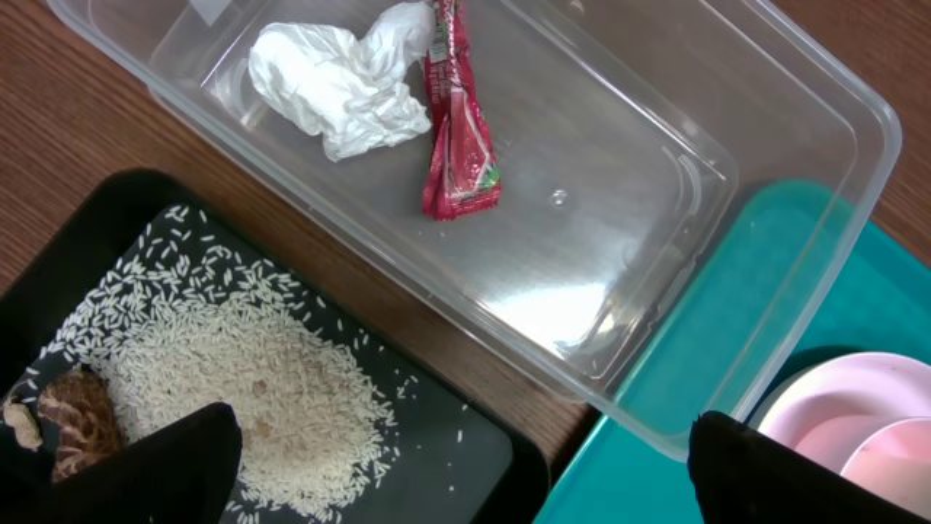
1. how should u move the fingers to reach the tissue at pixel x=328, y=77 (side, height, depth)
Left by 6.5 cm / up by 5.3 cm / forward by 16.5 cm.
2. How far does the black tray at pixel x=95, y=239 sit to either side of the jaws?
Left by 18.7 cm.
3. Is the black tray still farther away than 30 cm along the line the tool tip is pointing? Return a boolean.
False
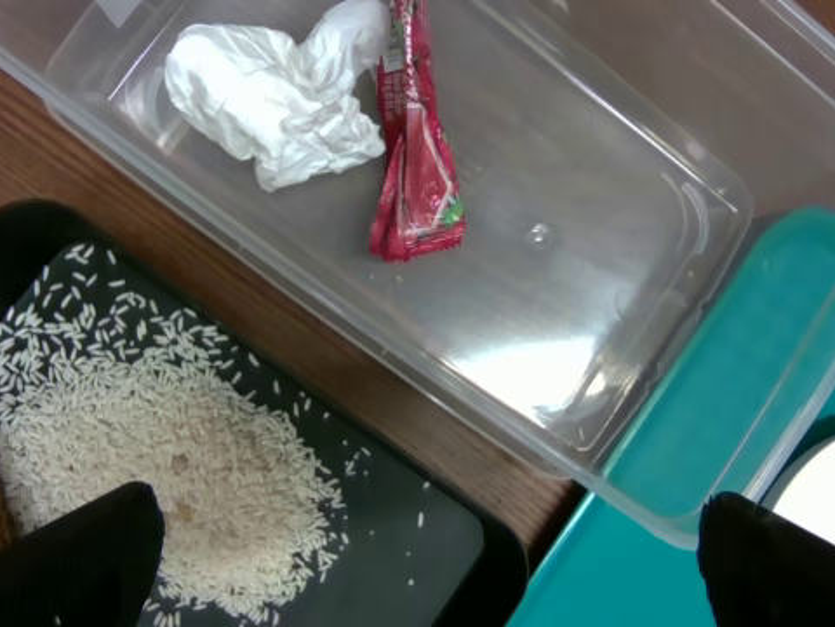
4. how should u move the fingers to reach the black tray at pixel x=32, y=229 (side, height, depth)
Left by 17.0 cm / up by 0.1 cm / forward by 15.9 cm.
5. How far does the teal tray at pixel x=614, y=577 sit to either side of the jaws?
Right by 9.3 cm.
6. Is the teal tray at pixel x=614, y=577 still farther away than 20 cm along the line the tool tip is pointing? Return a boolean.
False
